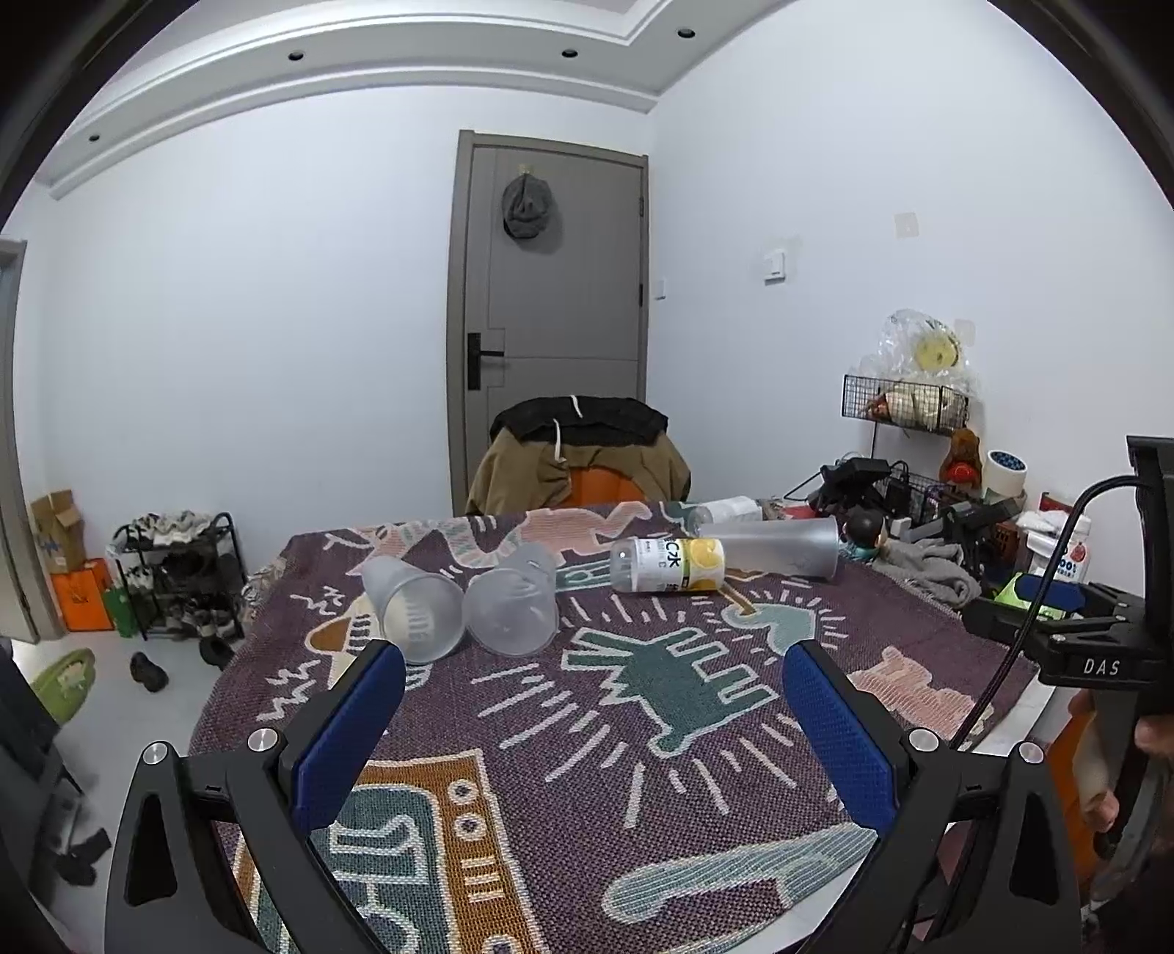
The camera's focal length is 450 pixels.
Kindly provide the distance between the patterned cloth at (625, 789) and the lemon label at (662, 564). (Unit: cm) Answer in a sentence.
They're about 28 centimetres apart.

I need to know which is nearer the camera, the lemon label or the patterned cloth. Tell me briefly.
The patterned cloth, by the look of it.

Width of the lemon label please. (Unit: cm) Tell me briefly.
6 centimetres wide.

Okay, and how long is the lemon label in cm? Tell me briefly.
Best guess, 11 centimetres.

